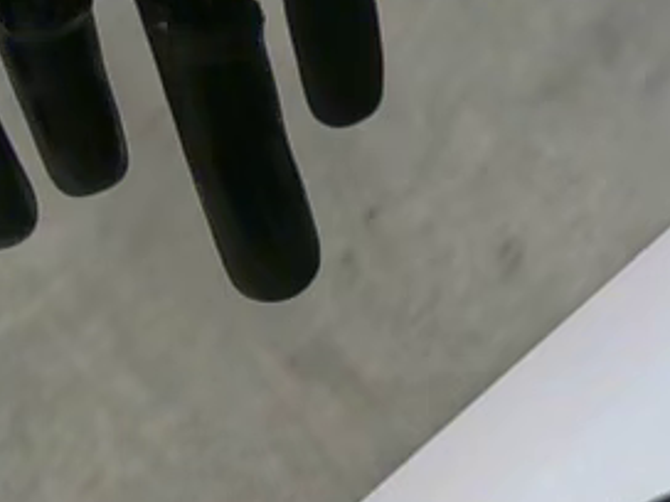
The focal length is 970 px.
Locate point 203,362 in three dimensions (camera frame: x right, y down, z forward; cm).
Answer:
(-9.6, 8.3, 70.2)

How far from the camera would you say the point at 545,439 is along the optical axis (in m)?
0.67

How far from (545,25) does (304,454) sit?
40.1 cm

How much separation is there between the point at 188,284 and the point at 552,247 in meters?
0.30

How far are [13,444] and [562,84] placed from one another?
0.52 meters

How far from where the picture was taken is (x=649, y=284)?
2.554ft

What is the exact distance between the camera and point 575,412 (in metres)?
0.68

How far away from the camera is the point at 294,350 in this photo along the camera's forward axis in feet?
2.38

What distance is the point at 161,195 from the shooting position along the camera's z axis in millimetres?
703

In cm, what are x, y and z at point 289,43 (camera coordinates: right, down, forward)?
(-3.4, -15.2, 74.4)

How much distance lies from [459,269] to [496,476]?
18.2cm

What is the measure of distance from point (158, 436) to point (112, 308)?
97mm

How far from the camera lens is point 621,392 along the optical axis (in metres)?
0.67

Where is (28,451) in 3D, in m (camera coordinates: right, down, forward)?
(-0.213, 0.139, 0.656)

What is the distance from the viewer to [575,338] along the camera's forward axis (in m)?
0.77

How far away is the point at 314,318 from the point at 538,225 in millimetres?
208

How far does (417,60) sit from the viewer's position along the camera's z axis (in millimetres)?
780

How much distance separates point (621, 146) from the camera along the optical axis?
83.7 centimetres
